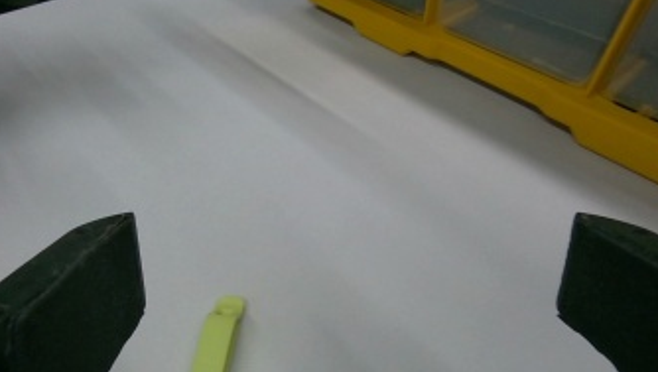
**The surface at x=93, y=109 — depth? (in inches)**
Around 11.8 inches.

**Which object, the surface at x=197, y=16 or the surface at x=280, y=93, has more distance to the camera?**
The surface at x=197, y=16.

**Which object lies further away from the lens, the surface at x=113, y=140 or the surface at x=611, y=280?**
The surface at x=113, y=140.

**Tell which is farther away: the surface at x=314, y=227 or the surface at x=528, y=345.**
The surface at x=314, y=227.

